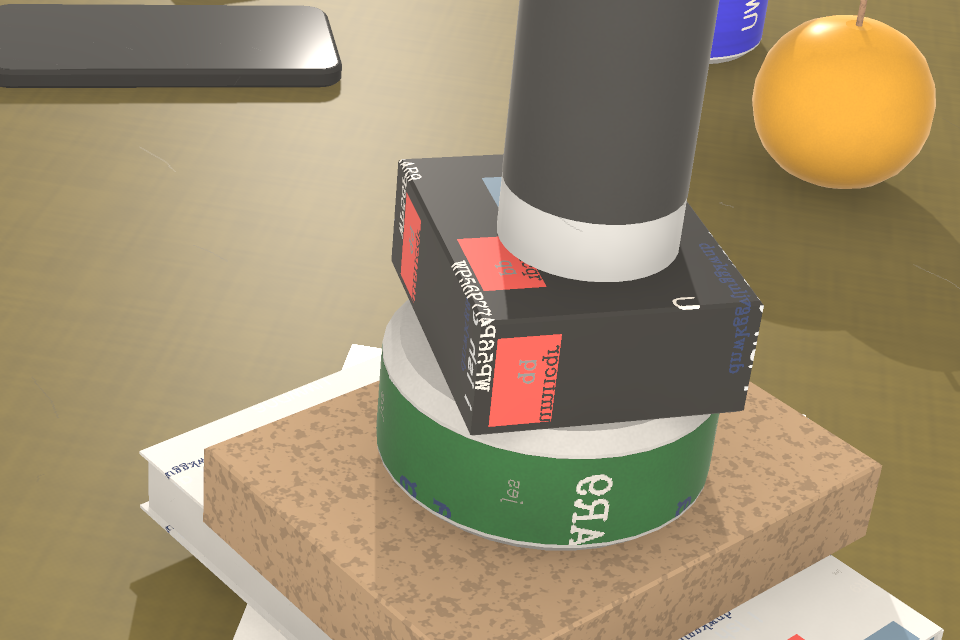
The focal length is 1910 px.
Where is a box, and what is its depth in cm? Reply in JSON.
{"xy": [560, 327], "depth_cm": 42.2}
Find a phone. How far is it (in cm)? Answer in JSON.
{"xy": [166, 46], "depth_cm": 79.1}
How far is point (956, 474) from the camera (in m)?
0.591
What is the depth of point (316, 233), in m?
0.685
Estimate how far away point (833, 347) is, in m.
0.649
